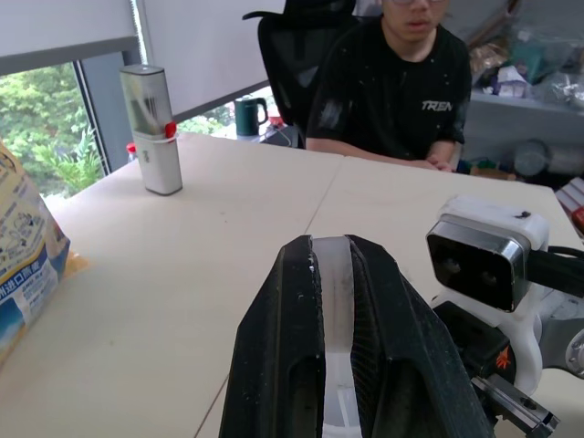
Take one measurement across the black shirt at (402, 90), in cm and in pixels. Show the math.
Physical span ≈ 40.3 cm
Endpoints: (321, 80), (469, 99)
Span in pixels = √((469 − 321)² + (99 − 80)²) = 149 px
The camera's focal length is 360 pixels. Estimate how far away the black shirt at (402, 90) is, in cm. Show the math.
Depth = focal length × physical span ÷ span in pixels = 360 × 40.3 ÷ 149 = 97.4 cm
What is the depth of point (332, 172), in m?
0.676
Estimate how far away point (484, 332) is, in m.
0.174
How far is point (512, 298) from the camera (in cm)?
15.6
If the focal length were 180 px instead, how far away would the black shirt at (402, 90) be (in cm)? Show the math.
Depth = focal length × physical span ÷ span in pixels = 180 × 40.3 ÷ 149 = 48.7 cm
